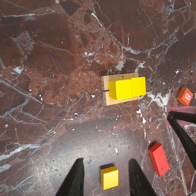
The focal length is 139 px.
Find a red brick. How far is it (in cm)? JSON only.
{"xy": [158, 159], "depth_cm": 30.3}
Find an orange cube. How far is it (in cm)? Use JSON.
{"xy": [185, 96], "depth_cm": 33.0}
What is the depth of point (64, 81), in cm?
23.5
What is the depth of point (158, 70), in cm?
31.5
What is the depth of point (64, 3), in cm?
23.2
